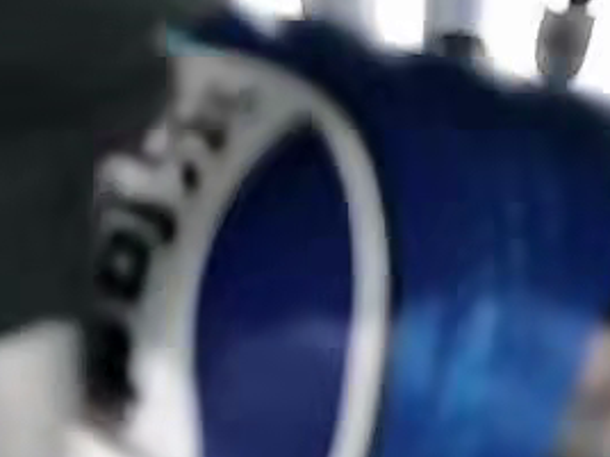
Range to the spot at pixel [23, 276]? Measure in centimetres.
That's 6.9 centimetres.
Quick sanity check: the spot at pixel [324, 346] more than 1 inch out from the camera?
yes
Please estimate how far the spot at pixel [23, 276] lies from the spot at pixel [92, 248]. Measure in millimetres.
I get 9 millimetres.
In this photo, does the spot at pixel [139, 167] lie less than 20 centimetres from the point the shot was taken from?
yes
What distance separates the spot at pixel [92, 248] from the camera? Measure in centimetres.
It's roughly 7.7 centimetres from the lens.
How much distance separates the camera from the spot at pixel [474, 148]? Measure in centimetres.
Roughly 8.1 centimetres.
